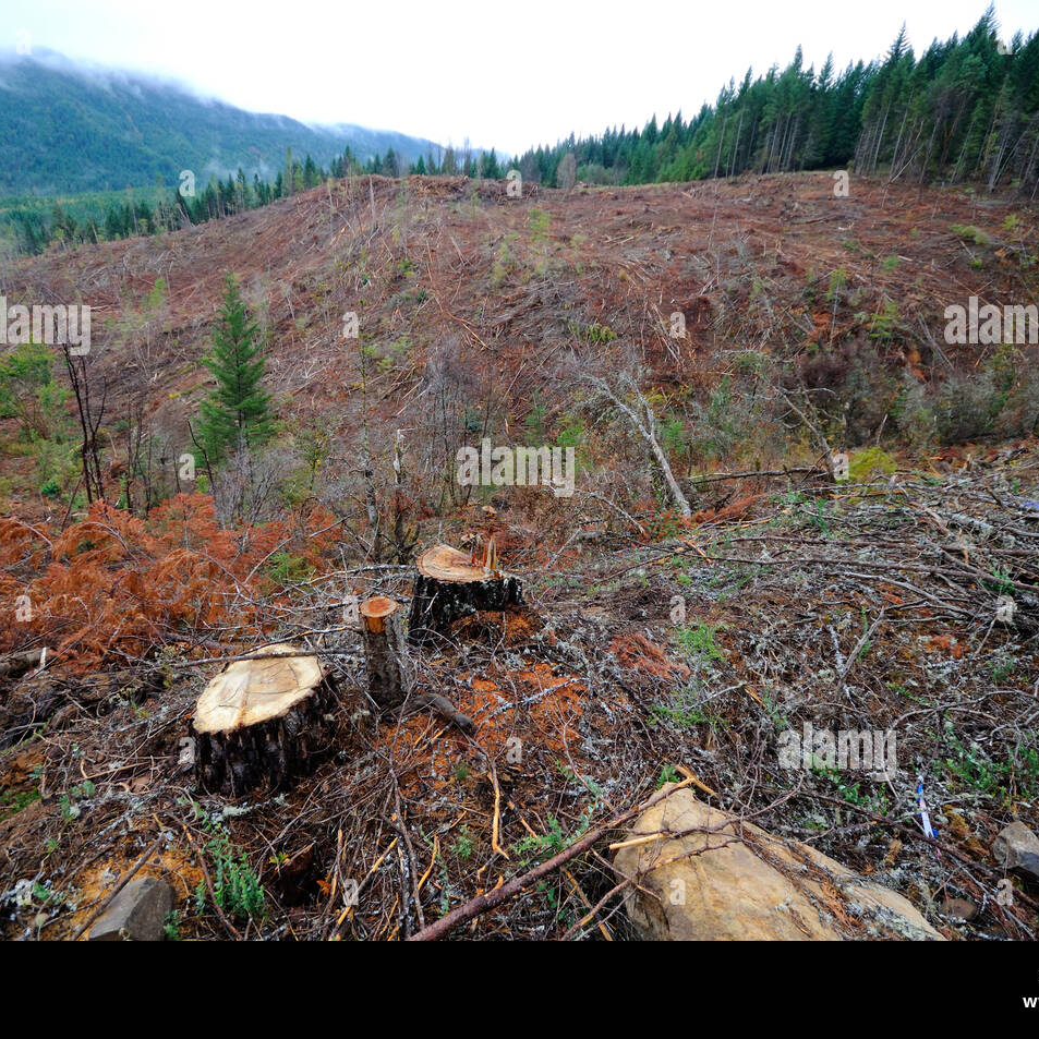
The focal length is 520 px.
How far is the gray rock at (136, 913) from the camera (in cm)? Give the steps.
Edge pixels: (87, 931), (166, 931)
Physical size ≈ 29.3 cm
Apparent size = 166 - 87 = 79 px
Distance from the camera = focal length × physical size / apparent size = 520 × 29.3 / 79 = 192.9 cm
